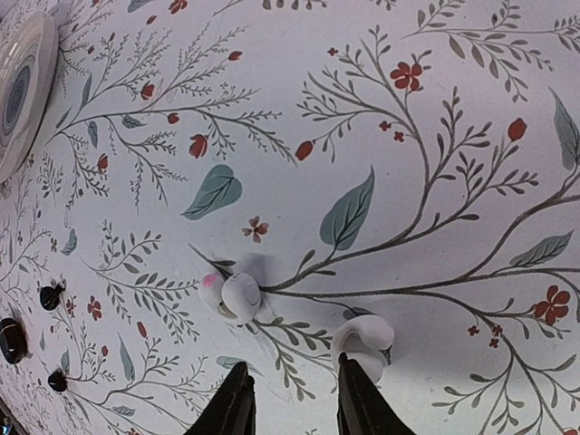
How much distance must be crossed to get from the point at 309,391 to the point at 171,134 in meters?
0.137

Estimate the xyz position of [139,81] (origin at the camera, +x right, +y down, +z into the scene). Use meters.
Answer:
(-0.090, -0.080, 0.156)

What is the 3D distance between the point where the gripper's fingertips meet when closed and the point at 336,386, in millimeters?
32

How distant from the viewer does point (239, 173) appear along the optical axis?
13.0cm

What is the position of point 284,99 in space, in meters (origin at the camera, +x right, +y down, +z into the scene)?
(-0.003, -0.049, 0.124)

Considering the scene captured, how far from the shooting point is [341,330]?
0.365 feet

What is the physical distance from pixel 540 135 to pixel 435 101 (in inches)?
1.75

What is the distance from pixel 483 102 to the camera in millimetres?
96

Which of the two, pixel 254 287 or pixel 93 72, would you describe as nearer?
pixel 254 287

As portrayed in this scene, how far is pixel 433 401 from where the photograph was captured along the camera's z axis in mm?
99

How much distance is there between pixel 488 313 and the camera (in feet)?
0.309

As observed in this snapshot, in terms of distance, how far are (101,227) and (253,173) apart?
0.357ft

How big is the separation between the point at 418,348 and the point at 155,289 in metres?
0.127

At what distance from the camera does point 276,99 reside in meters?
0.125

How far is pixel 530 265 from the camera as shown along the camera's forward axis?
0.089m

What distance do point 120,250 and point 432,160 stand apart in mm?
163

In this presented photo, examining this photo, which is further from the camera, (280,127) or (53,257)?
(53,257)

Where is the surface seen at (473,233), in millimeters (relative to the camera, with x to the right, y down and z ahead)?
(65, 6, 98)

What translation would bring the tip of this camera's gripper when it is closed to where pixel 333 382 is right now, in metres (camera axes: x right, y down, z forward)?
(0.016, 0.016, 0.021)

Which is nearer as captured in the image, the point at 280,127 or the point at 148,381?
the point at 280,127

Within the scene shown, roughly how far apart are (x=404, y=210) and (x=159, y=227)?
0.376 ft

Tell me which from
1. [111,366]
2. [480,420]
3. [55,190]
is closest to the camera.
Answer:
[480,420]

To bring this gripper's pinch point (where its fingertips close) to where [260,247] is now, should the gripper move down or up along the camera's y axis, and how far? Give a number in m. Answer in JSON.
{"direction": "up", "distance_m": 0.039}

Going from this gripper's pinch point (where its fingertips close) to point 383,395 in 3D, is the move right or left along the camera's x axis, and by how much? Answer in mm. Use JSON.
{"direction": "right", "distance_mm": 36}

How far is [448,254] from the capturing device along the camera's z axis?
10.1 centimetres

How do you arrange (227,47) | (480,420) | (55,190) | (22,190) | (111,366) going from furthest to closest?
(22,190) > (55,190) > (111,366) > (227,47) > (480,420)

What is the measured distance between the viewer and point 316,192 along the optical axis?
4.66 inches
